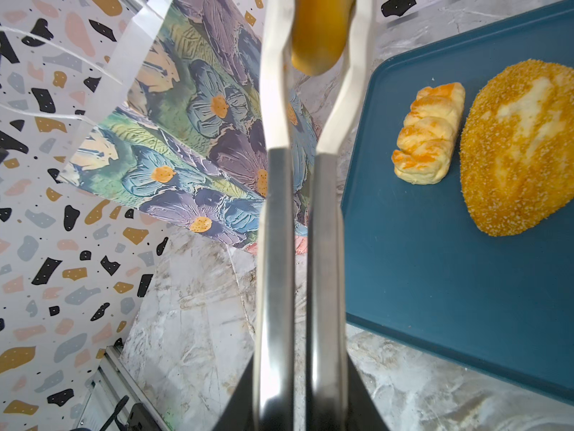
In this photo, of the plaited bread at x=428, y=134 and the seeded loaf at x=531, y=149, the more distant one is the plaited bread.
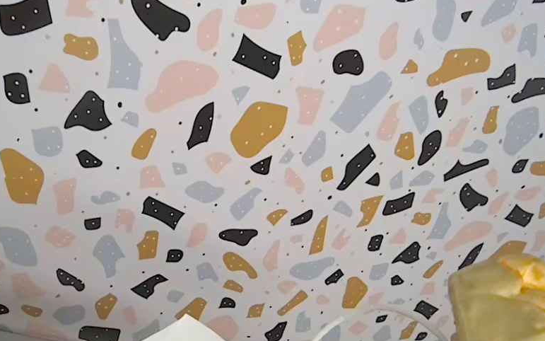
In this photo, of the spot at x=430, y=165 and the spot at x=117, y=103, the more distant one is the spot at x=430, y=165.
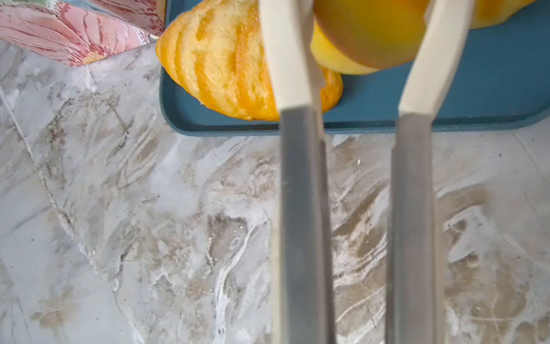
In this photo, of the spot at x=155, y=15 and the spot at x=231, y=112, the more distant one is the spot at x=155, y=15.
